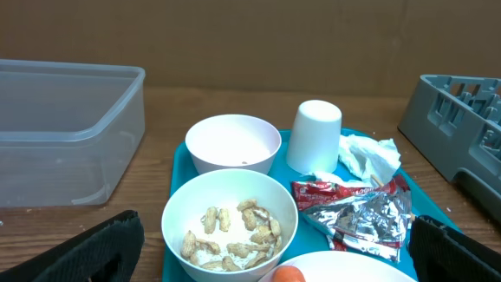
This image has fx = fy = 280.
If the gripper moves 0.63 m in the direction it points, is it still short of the small white bowl located at column 233, row 141, or not? (Y/N)
=> N
Looking at the image, how far left or right of the fingertips is the cup located at column 312, row 154? Answer in m. Use signs: + is right.
=> +0.045
How far would the fingers have to move in a straight line to touch the plate located at column 329, row 265? Answer in m.
=> 0.180
Measure the sideways offset of the small white bowl located at column 233, row 141 from the jaws. Answer in m. Positive means right.
=> -0.062
